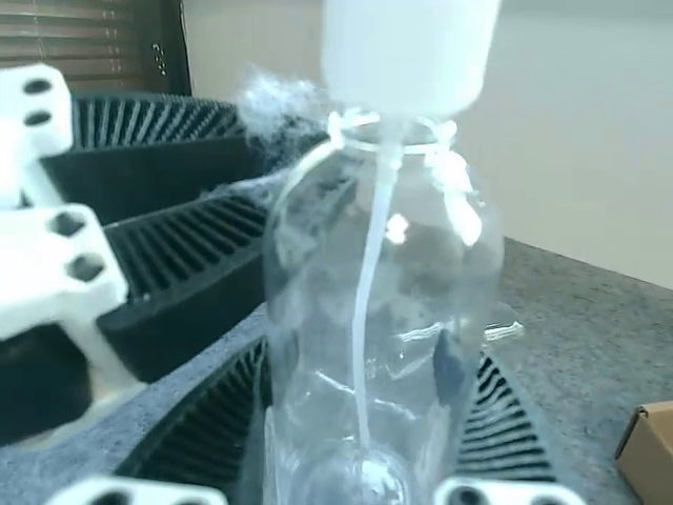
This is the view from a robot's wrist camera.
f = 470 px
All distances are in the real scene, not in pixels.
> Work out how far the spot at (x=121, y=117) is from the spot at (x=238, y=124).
Around 2.4 centimetres.
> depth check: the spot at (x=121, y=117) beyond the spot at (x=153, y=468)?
Yes.
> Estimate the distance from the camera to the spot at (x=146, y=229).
Around 8.5 centimetres.
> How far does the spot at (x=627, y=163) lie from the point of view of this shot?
Around 41.2 centimetres.
